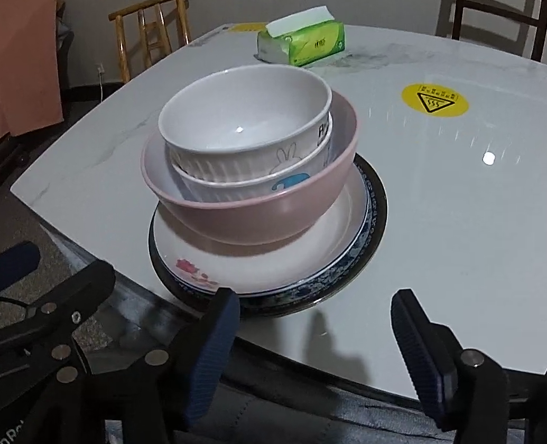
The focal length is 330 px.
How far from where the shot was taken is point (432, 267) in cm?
23.1

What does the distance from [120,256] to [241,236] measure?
168mm

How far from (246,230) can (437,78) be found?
432 mm

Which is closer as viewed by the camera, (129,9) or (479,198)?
(479,198)

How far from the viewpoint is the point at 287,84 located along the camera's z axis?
8.90 inches

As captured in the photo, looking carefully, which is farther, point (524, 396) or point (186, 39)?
point (186, 39)

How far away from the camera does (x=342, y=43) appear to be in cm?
52.1

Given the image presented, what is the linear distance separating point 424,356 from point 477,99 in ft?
1.476

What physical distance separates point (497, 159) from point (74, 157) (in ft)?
1.933

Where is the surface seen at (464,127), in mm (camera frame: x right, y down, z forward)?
(234, -117, 338)

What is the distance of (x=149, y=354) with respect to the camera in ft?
0.269

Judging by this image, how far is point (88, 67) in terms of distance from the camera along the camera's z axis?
6.318ft

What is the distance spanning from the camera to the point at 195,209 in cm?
17.3

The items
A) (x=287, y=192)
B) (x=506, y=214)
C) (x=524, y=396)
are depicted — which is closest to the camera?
(x=524, y=396)

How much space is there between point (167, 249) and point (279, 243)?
0.087 m

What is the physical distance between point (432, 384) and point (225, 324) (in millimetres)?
67

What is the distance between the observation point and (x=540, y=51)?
0.714 meters

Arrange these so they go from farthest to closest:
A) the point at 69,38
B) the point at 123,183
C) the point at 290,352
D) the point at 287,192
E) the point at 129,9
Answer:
1. the point at 69,38
2. the point at 129,9
3. the point at 123,183
4. the point at 290,352
5. the point at 287,192

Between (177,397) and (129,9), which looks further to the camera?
(129,9)

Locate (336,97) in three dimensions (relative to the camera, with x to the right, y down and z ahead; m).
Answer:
(0.044, -0.089, 0.217)

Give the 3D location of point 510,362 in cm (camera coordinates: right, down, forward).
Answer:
(16.1, 10.3, 16.7)

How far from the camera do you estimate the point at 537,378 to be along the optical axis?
5.9cm

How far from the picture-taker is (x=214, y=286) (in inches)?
8.44
